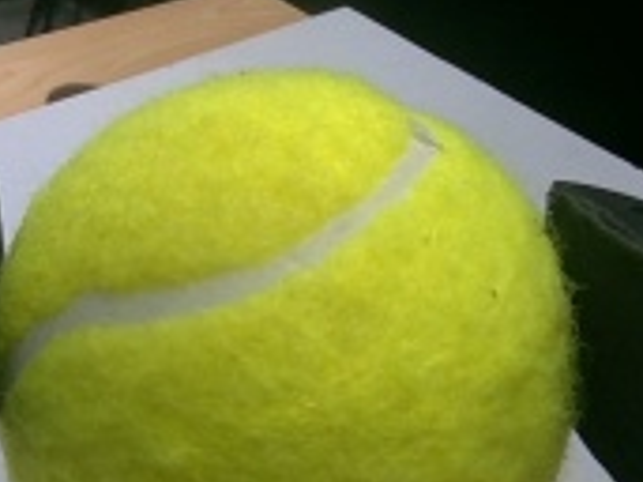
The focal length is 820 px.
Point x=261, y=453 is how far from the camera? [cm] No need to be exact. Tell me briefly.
Point x=261, y=453 lies at roughly 7 cm from the camera.
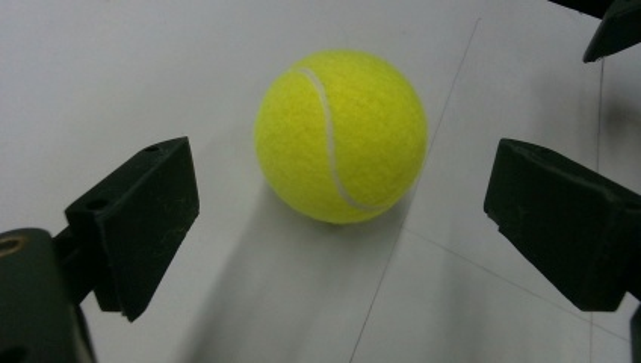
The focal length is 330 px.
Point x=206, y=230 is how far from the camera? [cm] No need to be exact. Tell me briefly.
Point x=206, y=230 lies at roughly 14 cm from the camera.
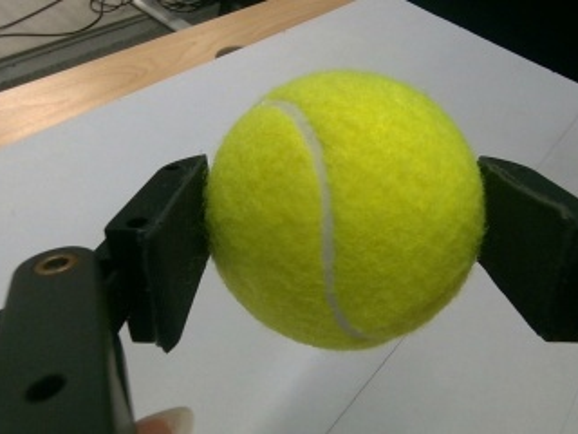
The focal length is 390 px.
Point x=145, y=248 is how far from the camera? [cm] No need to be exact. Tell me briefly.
Point x=145, y=248 lies at roughly 7 cm from the camera.
